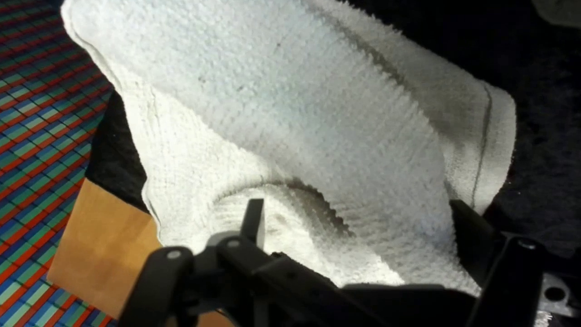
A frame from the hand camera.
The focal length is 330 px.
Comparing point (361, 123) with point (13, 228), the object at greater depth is point (13, 228).
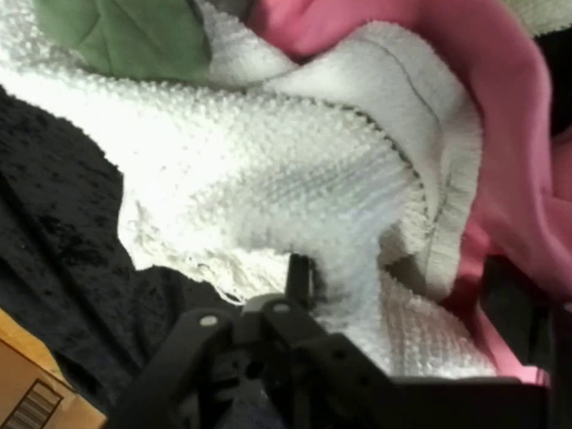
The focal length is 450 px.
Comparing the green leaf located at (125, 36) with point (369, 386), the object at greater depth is the green leaf located at (125, 36).
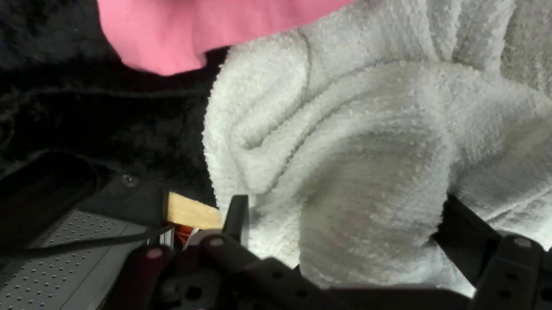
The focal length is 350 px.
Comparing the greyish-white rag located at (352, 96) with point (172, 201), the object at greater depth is point (172, 201).
